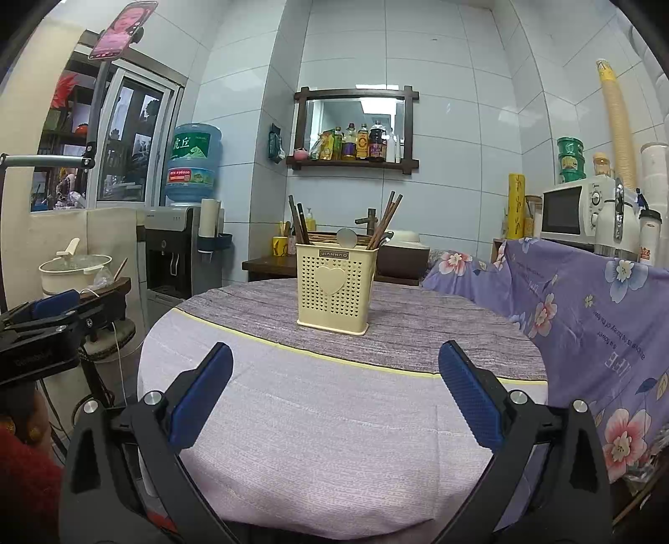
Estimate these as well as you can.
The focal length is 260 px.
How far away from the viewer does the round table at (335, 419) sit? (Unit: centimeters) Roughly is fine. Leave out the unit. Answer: 23
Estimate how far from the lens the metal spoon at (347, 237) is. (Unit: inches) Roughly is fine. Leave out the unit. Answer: 16
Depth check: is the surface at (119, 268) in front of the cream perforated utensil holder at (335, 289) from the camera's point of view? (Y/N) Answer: N
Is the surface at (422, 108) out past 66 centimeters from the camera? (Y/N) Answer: Y
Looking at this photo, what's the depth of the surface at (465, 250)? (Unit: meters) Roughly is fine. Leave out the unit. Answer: 1.35
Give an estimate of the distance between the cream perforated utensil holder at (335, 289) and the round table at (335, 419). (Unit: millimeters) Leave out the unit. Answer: 243
